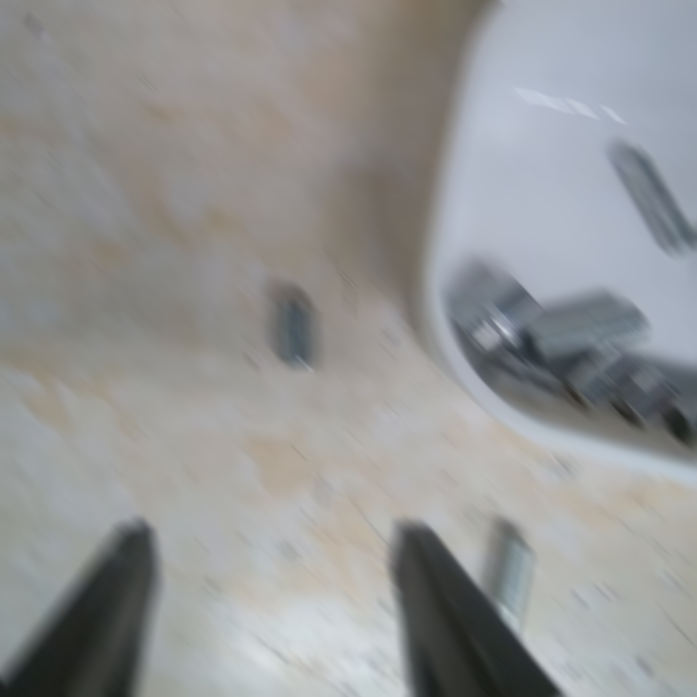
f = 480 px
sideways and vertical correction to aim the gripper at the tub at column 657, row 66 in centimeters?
right 16.2, up 7.2

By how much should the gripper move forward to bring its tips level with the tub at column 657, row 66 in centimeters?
16.1

